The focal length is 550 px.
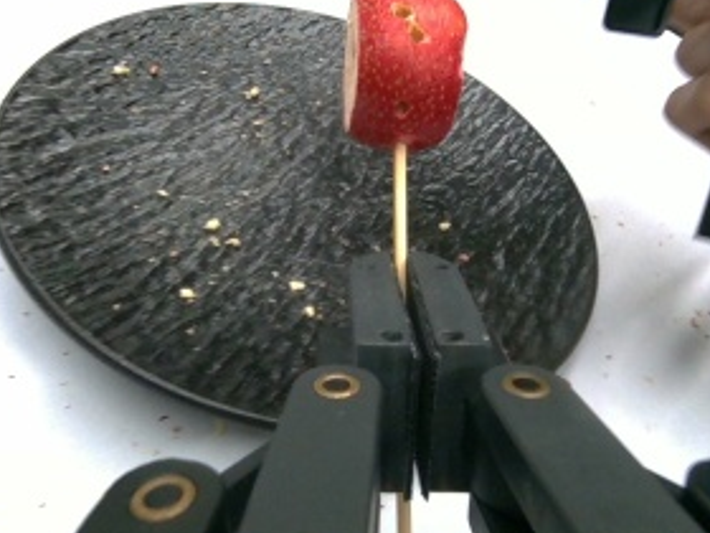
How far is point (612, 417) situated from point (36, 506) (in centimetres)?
16.9

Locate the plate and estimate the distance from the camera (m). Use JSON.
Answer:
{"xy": [120, 191], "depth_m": 0.173}

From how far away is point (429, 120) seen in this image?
0.098m

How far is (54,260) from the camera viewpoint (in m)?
0.141

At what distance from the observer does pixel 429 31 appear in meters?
0.093

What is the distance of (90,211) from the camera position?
0.527ft

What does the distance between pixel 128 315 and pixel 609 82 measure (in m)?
0.339

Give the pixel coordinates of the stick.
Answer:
(396, 201)

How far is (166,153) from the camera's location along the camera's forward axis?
19.2 centimetres

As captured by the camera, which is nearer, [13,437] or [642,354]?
[13,437]

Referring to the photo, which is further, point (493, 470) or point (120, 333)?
point (120, 333)

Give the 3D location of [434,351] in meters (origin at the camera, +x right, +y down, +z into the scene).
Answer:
(0.011, 0.012, 0.077)

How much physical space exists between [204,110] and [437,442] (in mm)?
174

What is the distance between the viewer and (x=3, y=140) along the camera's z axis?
160mm

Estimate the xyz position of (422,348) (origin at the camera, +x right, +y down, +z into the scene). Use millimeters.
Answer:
(10, 12, 84)

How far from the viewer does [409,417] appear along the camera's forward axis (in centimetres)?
8.1

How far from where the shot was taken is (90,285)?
0.462ft

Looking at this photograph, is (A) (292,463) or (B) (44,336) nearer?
(A) (292,463)

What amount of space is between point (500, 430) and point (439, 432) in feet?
0.048
